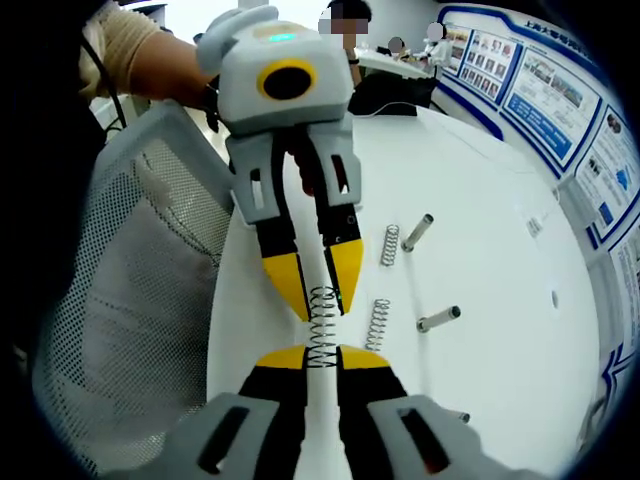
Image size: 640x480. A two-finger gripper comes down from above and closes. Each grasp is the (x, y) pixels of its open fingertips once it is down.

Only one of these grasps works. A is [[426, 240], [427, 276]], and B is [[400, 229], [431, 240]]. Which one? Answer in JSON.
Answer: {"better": "B", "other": "finger_hits_object"}

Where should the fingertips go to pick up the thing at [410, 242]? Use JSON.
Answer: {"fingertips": [[415, 219], [417, 251]]}

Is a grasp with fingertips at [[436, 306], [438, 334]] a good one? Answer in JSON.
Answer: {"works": true}

